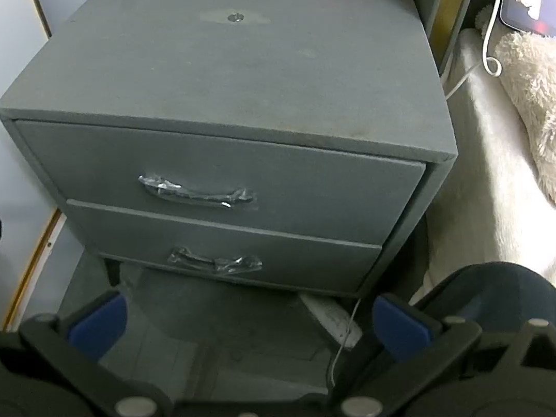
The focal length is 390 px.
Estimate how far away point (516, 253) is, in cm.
29.7
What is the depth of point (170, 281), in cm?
86.5
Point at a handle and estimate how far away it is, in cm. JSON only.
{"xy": [245, 264], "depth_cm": 60.1}
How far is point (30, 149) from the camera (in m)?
0.457
